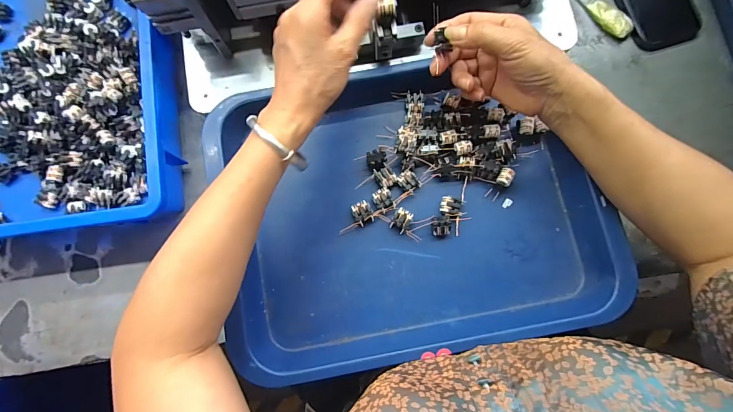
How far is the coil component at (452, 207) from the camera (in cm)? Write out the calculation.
Edge pixels: (439, 206), (462, 206)
Actual span ≈ 2.4 cm
Span in pixels = 462 − 439 = 23 px
Focal length ≈ 350 px
Distance = focal length × actual span / span in pixels = 350 × 2.4 / 23 = 36.5 cm
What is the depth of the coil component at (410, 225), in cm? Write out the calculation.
Edge pixels: (395, 210), (431, 224)
Actual span ≈ 4.0 cm
Span in pixels = √((431 − 395)² + (224 − 210)²) = 39 px
Distance = focal length × actual span / span in pixels = 350 × 4.0 / 39 = 35.9 cm
